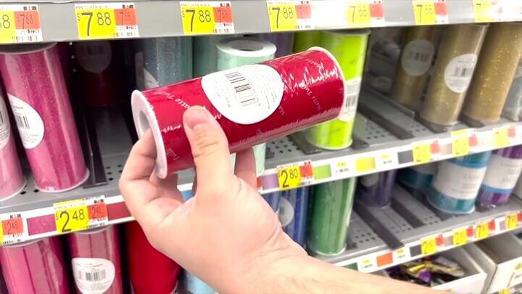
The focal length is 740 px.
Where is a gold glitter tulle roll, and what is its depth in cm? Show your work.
Location: (452, 73)
Edge pixels: (435, 124), (469, 25)
Span in the image = √((469 - 435)² + (124 - 25)²) = 105 px
Actual span ≈ 13.7 cm
Depth = focal length × actual span / span in the image = 740 × 13.7 / 105 = 96.6 cm
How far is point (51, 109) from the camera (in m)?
0.73
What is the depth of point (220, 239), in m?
0.58
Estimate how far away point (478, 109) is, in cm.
102.2
